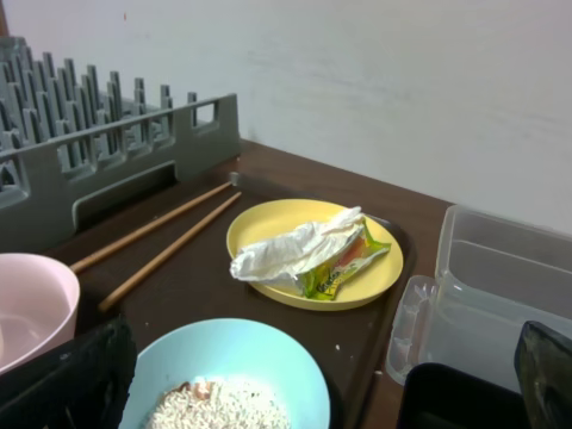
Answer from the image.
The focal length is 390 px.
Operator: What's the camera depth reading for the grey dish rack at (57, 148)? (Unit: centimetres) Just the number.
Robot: 35.6
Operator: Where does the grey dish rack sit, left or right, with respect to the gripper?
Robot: left
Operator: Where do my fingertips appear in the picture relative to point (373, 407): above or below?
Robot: above
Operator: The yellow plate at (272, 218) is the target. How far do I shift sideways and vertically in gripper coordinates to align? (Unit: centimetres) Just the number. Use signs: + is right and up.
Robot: (-5.9, -12.4)
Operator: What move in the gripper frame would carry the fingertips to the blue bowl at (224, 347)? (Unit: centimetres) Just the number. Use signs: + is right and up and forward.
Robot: (-6.7, -12.5, 13.3)
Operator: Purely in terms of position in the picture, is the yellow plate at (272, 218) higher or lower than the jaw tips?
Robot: higher
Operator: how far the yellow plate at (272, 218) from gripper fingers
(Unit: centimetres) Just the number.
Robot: 36.5
